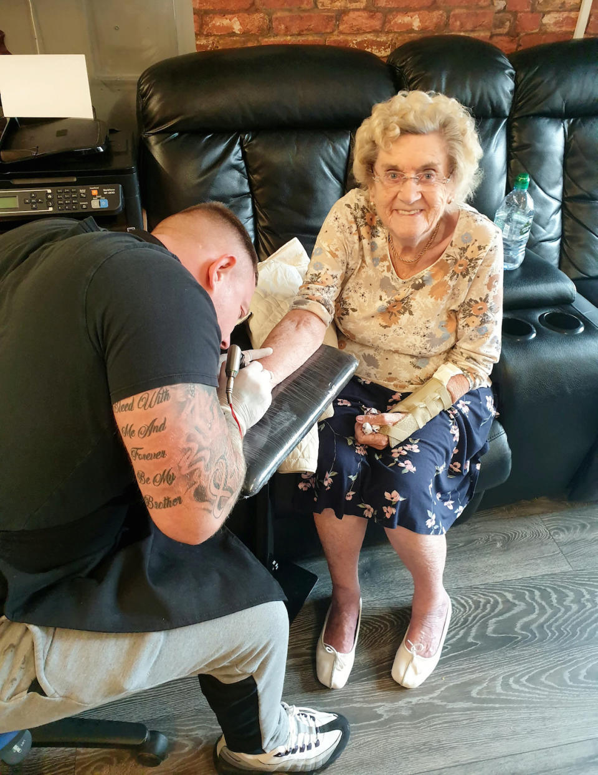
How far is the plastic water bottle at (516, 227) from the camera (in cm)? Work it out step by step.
Edge pixels: (523, 172), (504, 269)
Real size ~ 33.3 cm
Size in the image = sqrt((523 - 504)**2 + (269 - 172)**2) = 99 px
Focal length ~ 570 px
Distance from the camera = focal length * real size / size in the image = 570 * 33.3 / 99 = 191.7 cm
